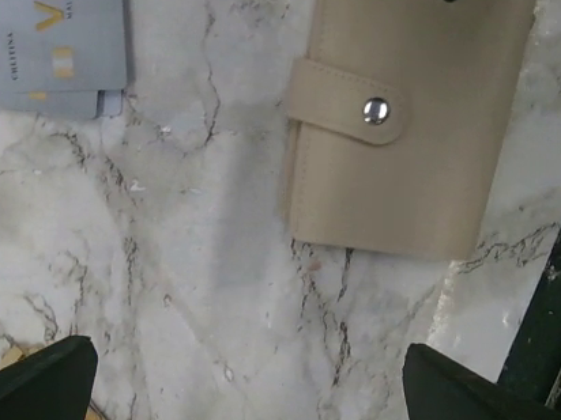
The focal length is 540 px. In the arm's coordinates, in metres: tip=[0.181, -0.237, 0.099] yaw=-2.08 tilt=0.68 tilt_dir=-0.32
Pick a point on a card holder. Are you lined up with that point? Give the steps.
Card holder: at (401, 93)
Spot straight below the gripper: (282, 291)
Error right in the picture ≈ 0.047 m
Error up in the picture ≈ 0.079 m
Picture right, in the arm's axes = (cos(yaw), sin(yaw)) = (cos(-2.08), sin(-2.08)) = (-0.487, -0.873)
Picture up, in the arm's axes = (-sin(yaw), cos(yaw)) = (0.873, -0.487)
Move = error right · picture right + error up · picture up = 0.047 · (-0.487, -0.873) + 0.079 · (0.873, -0.487) = (0.046, -0.080) m
Target = tip + move = (0.181, -0.237) + (0.046, -0.080) = (0.227, -0.317) m
Distance to move = √(0.046² + (-0.080)²) = 0.092 m
Lined up (within 0.02 m)? 0.092 ≥ 0.02, so no
